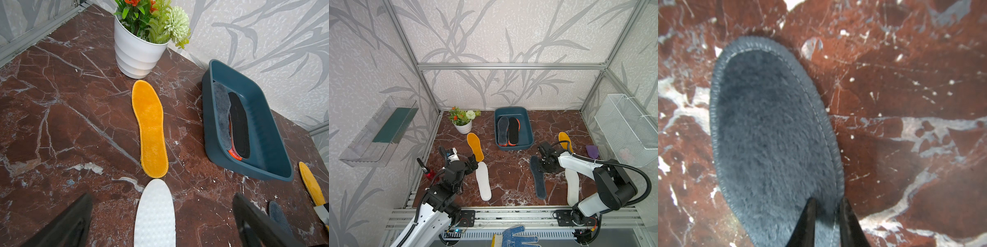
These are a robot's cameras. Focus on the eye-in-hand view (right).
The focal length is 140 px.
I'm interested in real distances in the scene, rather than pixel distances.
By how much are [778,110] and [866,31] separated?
6.1cm

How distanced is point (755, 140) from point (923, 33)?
0.354 ft

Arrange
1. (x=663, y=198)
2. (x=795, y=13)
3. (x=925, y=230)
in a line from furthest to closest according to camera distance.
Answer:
(x=663, y=198)
(x=925, y=230)
(x=795, y=13)

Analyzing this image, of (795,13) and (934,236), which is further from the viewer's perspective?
(934,236)

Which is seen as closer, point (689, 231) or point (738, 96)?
point (738, 96)

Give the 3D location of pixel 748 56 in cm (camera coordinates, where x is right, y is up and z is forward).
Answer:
(-3.9, 3.4, 7.6)

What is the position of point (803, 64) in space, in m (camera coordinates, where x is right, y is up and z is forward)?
(-0.011, 0.030, 0.077)

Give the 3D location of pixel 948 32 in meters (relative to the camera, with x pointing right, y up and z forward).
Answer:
(0.061, 0.041, 0.066)

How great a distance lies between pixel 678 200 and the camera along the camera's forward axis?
0.114 m

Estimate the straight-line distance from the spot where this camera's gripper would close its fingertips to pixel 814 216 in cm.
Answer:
1.5

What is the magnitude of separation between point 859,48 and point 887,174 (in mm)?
72

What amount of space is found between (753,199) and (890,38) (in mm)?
127

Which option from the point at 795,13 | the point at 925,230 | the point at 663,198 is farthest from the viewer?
the point at 663,198

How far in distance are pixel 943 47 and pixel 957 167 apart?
0.213 ft

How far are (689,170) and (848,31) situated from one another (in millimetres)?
139

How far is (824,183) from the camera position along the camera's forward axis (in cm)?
8.5

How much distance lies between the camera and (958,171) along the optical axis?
81 mm

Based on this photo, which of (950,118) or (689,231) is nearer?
(950,118)

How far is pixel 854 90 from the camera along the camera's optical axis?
0.254 feet

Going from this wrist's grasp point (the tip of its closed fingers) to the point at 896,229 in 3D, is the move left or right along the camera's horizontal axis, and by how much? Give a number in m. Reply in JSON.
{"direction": "right", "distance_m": 0.049}

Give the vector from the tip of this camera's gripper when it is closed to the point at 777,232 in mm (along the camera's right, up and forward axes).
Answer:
(-36, -22, 6)

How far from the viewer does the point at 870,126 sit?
81 mm

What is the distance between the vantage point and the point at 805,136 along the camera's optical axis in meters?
0.082

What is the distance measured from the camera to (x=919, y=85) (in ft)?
0.239

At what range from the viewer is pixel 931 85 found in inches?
2.84

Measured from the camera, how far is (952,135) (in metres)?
0.077

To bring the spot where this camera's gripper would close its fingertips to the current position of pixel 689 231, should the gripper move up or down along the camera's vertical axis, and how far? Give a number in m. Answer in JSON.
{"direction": "down", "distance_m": 0.034}
